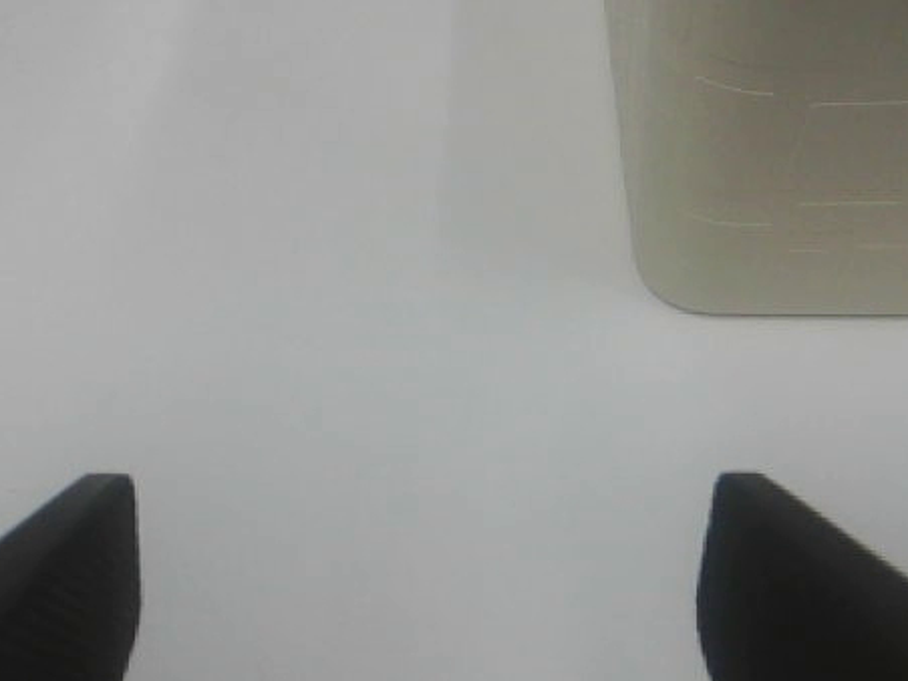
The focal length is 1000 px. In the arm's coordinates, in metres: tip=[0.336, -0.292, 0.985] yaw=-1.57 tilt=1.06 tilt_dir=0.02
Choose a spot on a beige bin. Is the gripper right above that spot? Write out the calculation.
Beige bin: at (836, 5)
Spot straight below the gripper: below the image
Gap right in the image ≈ 0.126 m
Gap up in the image ≈ 0.207 m
Image right, in the arm's axes = (cos(yaw), sin(yaw)) = (cos(-1.57), sin(-1.57)) = (0.001, -1.000)
Image up, in the arm's axes = (-sin(yaw), cos(yaw)) = (1.000, 0.001)
Move = gap right · image right + gap up · image up = 0.126 · (0.001, -1.000) + 0.207 · (1.000, 0.001) = (0.207, -0.126) m
New position = tip + move = (0.336, -0.292) + (0.207, -0.126) = (0.543, -0.418) m
Distance to move = √(0.207² + (-0.126)²) = 0.242 m
Lined up (within 0.02 m)? 0.242 ≥ 0.02, so no
